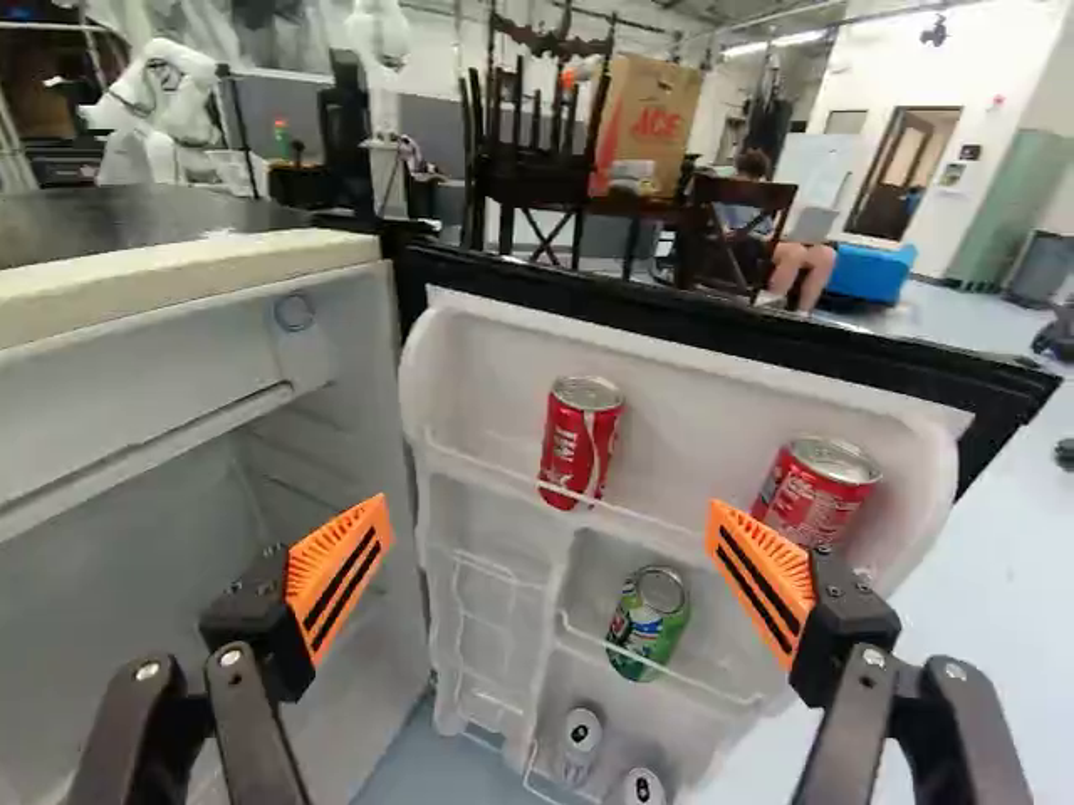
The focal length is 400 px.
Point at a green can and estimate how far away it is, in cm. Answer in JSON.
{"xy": [650, 623], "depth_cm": 36.4}
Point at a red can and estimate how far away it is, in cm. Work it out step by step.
Pixel: (579, 440)
Edges: (572, 509), (588, 377)
Apparent span = √((588 - 572)² + (509 - 377)²) = 133 px
True span ≈ 10.7 cm
Distance from the camera = focal length · true span / apparent span = 400 · 10.7 / 133 = 32.2 cm
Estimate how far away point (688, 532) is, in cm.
30.0
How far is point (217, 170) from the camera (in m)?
1.971
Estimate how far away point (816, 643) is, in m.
0.111
